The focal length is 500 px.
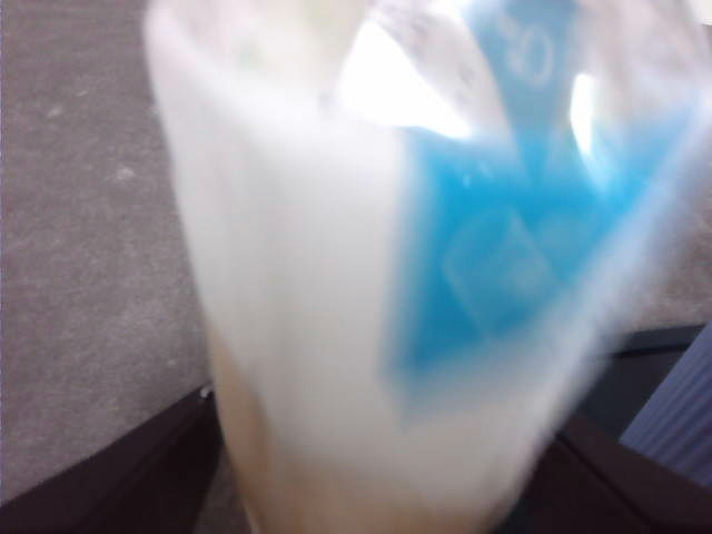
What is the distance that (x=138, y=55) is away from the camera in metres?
0.389

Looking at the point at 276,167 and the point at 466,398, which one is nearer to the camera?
the point at 466,398

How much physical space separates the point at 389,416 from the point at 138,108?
26.2cm

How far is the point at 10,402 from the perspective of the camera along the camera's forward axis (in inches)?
7.66

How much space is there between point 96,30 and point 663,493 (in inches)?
18.81

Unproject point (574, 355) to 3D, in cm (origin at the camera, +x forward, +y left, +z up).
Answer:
(24.2, -10.0, -4.2)

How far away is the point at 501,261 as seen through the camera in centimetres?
24.6

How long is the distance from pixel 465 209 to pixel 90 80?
0.282 meters

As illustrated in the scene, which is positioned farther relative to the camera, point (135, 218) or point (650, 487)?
point (135, 218)

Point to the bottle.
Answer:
(334, 279)

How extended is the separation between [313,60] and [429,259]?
13.0 cm

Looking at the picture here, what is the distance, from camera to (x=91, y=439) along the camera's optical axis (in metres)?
0.189

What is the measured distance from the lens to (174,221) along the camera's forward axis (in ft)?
0.895

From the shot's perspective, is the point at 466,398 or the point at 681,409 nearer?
the point at 681,409

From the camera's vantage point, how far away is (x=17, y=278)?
234 mm

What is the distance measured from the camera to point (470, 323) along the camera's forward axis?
22.8 cm

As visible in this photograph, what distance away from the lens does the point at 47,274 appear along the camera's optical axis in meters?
0.238

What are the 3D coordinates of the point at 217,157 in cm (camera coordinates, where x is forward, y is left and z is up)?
(30.9, 9.0, 6.8)
